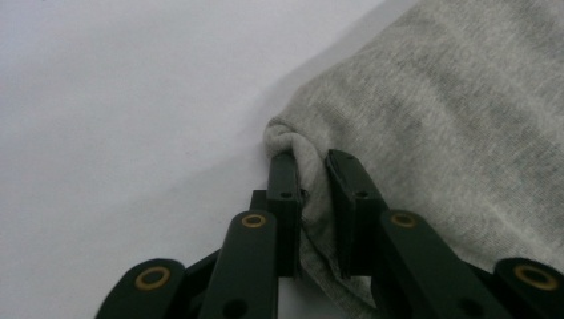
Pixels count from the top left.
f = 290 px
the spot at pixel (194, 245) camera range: 10.0cm
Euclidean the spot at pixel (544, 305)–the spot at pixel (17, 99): 15.7cm
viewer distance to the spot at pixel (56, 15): 11.6cm
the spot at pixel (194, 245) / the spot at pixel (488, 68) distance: 12.3cm
